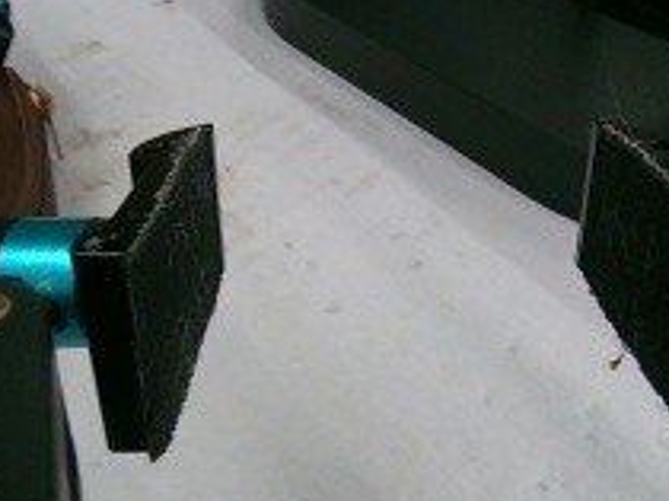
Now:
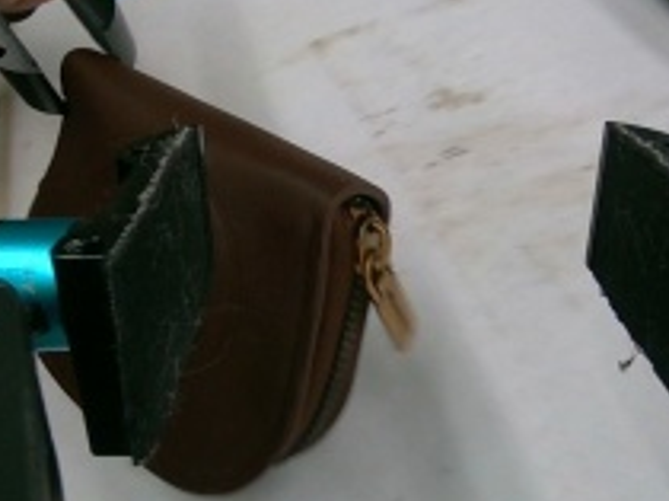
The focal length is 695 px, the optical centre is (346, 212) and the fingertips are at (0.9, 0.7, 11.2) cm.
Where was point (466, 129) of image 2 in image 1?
[106, 163]
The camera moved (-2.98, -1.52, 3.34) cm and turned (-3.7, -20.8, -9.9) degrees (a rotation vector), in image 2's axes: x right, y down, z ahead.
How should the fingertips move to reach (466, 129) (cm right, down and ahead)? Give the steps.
Same point in image 1: (106, 163)
Lens distortion: small
With the camera's turn undone = (106, 163) rotated by (3.7, 20.8, 9.9) degrees = (380, 104)
Shift in x = 380 - 466 = -86 px
Pixels from centre = 380 - 346 = 34 px
Depth = (focal length * move right - pixels from centre * move ahead) / shift = (695 * (-2.98) - 34 * 3.34) / (-86) = (-2071.1 - 113.56) / (-86) = -2184.66 / (-86) = 25.4 cm
Right of the camera = (x - centre x) * depth / focal length = (466 - 346) * 25.4 / 695 = 4.4 cm
Down from the camera = (y - centre y) * depth / focal length = (129 - 212) * 25.4 / 695 = -3.0 cm
Offset = (right, down, depth) - fingertips = (4.4, -3.0, 25.4) - (0.9, 0.7, 11.2) = (3.5, -3.7, 14.2) cm
If I closed now, would that point be between the fingertips? no
